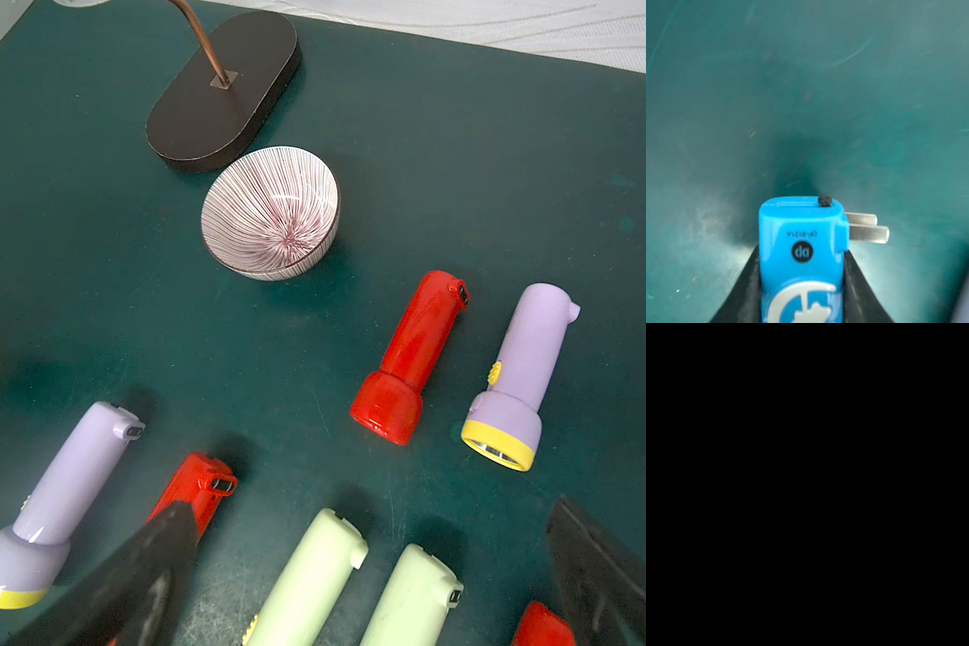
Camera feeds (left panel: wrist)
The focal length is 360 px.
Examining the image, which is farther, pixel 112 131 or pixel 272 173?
pixel 112 131

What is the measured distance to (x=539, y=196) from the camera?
311mm

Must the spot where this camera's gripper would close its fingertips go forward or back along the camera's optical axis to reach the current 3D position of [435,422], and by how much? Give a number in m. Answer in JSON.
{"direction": "forward", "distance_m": 0.171}

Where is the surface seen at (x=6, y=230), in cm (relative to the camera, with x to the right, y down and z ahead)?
(-34.2, -9.5, 43.9)

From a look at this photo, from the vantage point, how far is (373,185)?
35.5cm

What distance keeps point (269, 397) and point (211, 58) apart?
0.352 metres

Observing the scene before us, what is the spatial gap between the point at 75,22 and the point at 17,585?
0.667 metres

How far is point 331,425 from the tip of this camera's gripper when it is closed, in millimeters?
190

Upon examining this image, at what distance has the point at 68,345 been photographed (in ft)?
1.198

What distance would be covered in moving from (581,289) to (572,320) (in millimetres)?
53

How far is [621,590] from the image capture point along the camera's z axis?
0.195 ft

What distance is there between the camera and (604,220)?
289 mm

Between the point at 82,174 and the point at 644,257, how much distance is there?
0.577m

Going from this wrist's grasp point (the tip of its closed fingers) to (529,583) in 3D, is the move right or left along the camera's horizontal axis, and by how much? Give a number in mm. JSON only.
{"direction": "right", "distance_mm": 120}

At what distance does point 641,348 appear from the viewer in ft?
0.816

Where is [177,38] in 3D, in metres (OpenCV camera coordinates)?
(-0.192, -0.358, 0.507)

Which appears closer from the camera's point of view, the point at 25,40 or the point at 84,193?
the point at 84,193

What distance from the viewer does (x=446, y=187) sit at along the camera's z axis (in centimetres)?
33.5

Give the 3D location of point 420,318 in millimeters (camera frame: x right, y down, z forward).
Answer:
(74, -4, 261)

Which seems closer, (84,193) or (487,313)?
(487,313)

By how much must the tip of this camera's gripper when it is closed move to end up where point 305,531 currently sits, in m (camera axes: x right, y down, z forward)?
(-0.021, 0.077, 0.145)

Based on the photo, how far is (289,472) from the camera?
279 millimetres

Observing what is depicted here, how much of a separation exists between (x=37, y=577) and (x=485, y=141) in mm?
490

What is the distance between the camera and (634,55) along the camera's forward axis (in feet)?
1.103

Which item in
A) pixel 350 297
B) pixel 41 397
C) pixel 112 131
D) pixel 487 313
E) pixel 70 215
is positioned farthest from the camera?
pixel 112 131

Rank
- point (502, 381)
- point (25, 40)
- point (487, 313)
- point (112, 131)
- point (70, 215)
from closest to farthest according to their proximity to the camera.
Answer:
point (502, 381) → point (487, 313) → point (70, 215) → point (112, 131) → point (25, 40)
